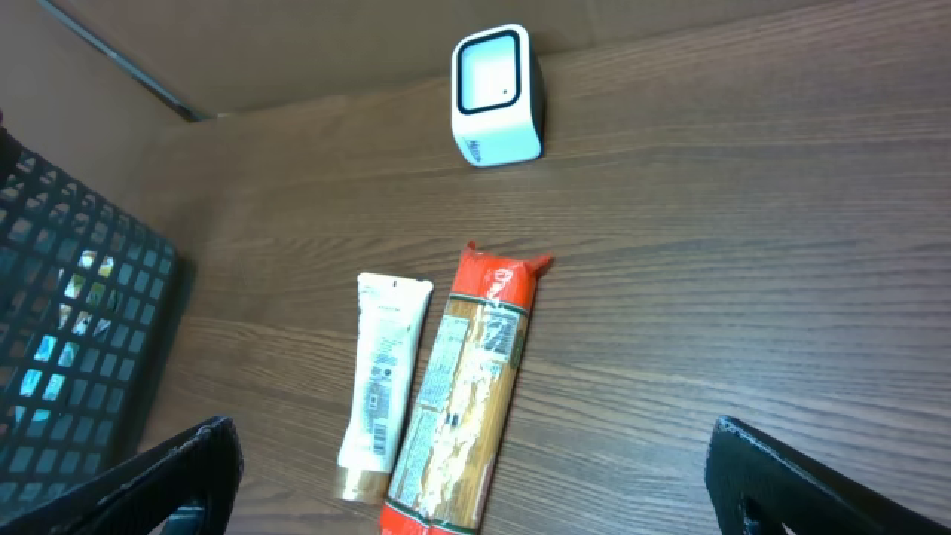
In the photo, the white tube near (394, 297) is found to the left of the gripper.
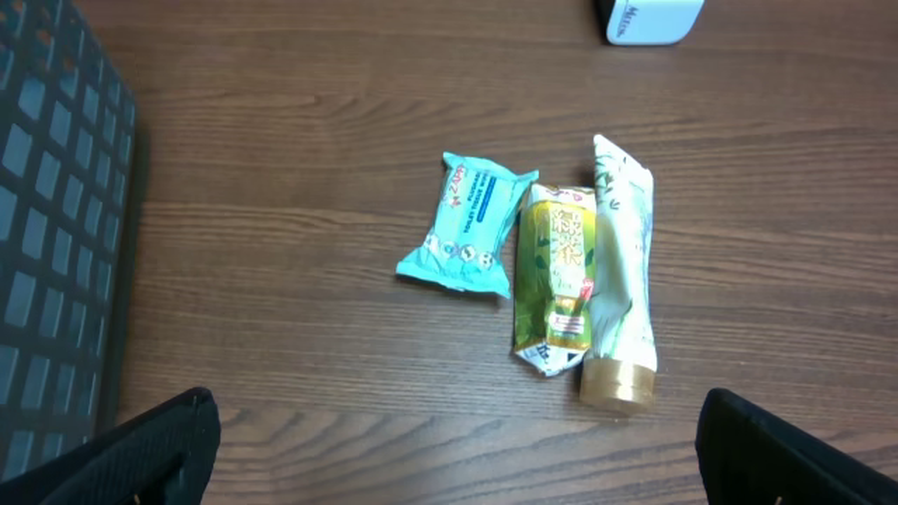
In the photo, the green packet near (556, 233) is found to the right of the gripper.
